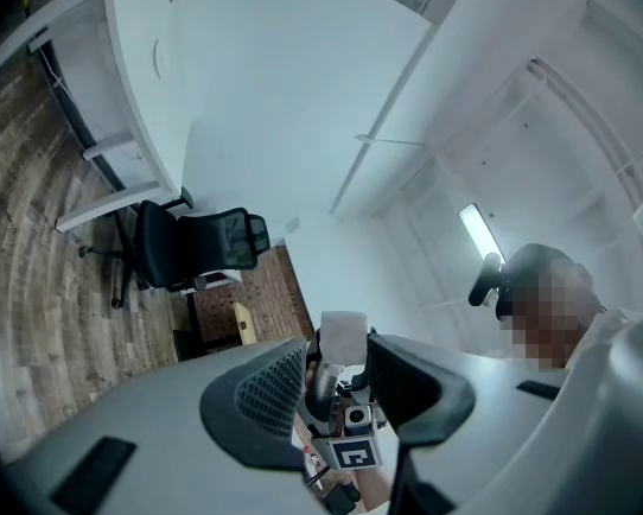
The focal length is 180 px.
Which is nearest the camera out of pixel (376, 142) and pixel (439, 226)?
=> pixel (376, 142)
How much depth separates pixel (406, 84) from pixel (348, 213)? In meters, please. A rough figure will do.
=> 1.7
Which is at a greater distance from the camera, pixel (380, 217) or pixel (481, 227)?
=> pixel (380, 217)
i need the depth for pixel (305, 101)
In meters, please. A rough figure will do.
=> 1.0
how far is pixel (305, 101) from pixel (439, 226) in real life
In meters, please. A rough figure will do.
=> 2.2
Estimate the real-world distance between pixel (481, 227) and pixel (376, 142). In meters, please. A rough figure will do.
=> 1.3
